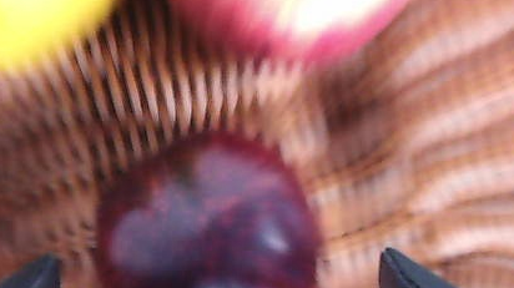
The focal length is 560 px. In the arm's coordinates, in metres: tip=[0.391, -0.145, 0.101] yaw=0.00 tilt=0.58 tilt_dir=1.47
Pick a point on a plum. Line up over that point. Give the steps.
Plum: at (207, 248)
Where the gripper would land: (223, 267)
Gap right in the picture ≈ -0.004 m
Gap up in the picture ≈ 0.004 m
Picture right, in the arm's axes = (cos(yaw), sin(yaw)) = (cos(0.00), sin(0.00)) = (1.000, 0.000)
Picture up, in the arm's axes = (-sin(yaw), cos(yaw)) = (0.000, 1.000)
Move = gap right × picture right + gap up × picture up = -0.004 × (1.000, 0.000) + 0.004 × (0.000, 1.000) = (-0.004, 0.004) m
Target = tip + move = (0.391, -0.145) + (-0.004, 0.004) = (0.387, -0.141) m
Distance to move = √((-0.004)² + 0.004²) = 0.006 m
Already lined up (within 0.02 m)? 0.006 < 0.02, so yes
